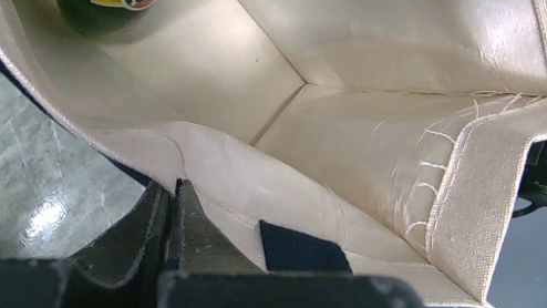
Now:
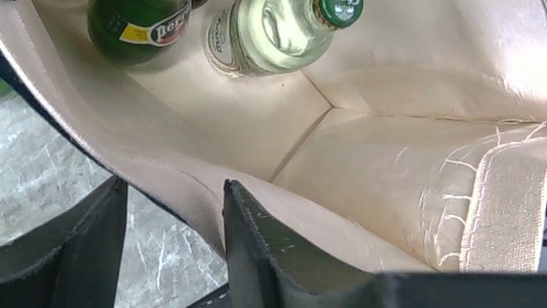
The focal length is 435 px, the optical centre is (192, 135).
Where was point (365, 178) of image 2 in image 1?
[343, 150]
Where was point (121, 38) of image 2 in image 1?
[92, 0]
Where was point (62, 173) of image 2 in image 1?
[27, 150]
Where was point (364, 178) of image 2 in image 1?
[342, 150]
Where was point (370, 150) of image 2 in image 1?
[347, 122]
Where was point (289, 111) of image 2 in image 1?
[262, 88]
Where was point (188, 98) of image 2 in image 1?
[160, 72]
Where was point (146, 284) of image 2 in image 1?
hidden
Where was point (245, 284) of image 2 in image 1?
on the gripper
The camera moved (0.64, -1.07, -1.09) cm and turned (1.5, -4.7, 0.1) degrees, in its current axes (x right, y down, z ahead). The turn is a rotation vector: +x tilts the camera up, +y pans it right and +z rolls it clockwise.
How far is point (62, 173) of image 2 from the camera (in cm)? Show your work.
Match in image 1: (27, 150)
Lens distortion: small
With the camera's turn undone = (27, 150) rotated by (-1.5, 4.7, -0.1) degrees = (67, 161)
Shift in y = 161 - 173 = -12 px
Pixels from centre = 161 - 135 = 26 px
Depth = (focal length * move down - pixels from centre * move ahead) / shift = (435 * (-1.07) - 26 * (-1.09)) / (-12) = (-465.45 - (-28.34)) / (-12) = -437.11 / (-12) = 36.4 cm
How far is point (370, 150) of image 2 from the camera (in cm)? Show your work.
Match in image 1: (347, 122)
Lens distortion: small
With the camera's turn undone = (347, 122) rotated by (-1.5, 4.7, -0.1) degrees = (388, 133)
Shift in x = 388 - 370 = 18 px
Pixels from centre = 388 - 192 = 196 px
Depth = (focal length * move right - pixels from centre * move ahead) / shift = (435 * 0.64 - 196 * (-1.09)) / 18 = (278.4 - (-213.64)) / 18 = 492.04 / 18 = 27.3 cm
